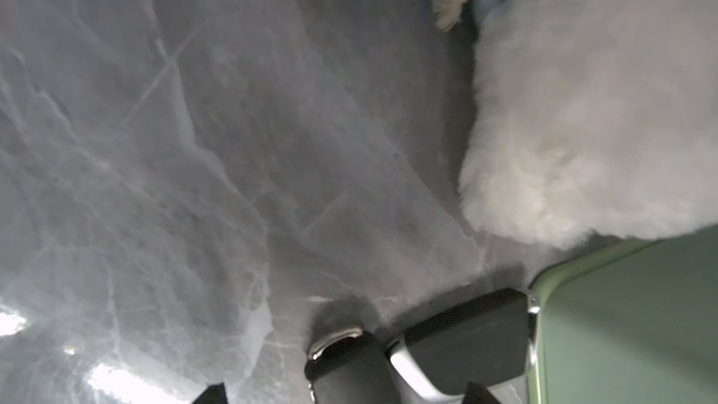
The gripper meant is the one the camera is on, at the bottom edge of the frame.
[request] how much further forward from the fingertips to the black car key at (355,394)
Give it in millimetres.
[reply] 15 millimetres along the approach axis.
